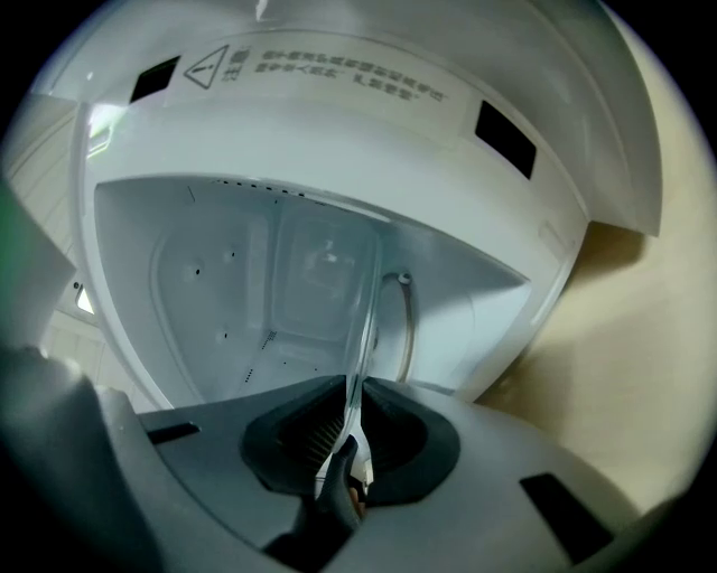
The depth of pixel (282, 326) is 363 mm.
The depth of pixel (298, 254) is 301 mm.
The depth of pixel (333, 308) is 353 mm.
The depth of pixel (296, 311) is 352 mm.
